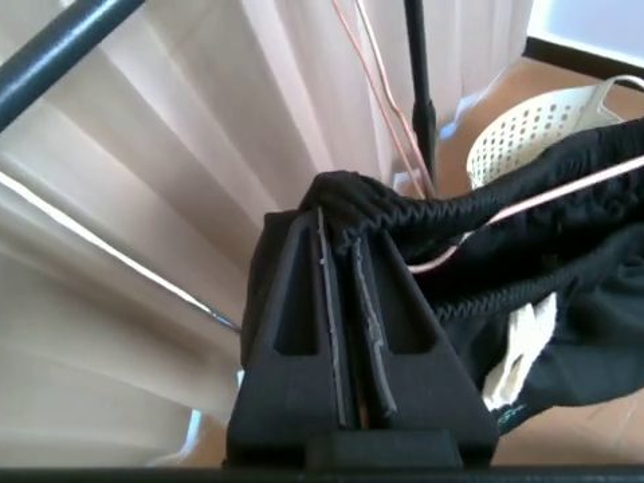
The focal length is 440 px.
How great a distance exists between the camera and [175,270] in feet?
2.601

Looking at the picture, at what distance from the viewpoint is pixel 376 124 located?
1051 mm

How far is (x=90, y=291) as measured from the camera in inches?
26.51

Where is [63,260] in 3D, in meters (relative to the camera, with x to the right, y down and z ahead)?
(-0.375, 0.028, 0.615)

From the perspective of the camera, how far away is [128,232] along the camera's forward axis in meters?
0.676

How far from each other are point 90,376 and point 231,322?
32.7cm

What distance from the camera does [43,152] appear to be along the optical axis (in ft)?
1.715

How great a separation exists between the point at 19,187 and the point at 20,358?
28.6cm

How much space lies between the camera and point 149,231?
70.8 cm

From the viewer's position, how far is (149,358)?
0.856 m

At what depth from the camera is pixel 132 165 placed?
2.055 ft

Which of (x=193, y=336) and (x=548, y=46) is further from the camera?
(x=548, y=46)

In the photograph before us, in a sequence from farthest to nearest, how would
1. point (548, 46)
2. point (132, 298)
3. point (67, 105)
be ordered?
1. point (548, 46)
2. point (132, 298)
3. point (67, 105)

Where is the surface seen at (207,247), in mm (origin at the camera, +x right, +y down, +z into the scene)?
(-221, 12, 832)

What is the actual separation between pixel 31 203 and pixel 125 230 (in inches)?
5.81

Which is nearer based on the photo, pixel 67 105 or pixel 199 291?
pixel 67 105

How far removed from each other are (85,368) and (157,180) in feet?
1.180

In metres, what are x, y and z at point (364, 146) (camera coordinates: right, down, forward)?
(0.101, -0.228, 1.062)

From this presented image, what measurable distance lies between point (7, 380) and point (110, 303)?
18.2cm

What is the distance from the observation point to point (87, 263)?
0.646 m

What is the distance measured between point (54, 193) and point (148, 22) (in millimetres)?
252

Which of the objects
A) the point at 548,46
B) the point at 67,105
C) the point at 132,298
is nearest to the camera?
the point at 67,105

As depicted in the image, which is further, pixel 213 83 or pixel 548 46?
pixel 548 46
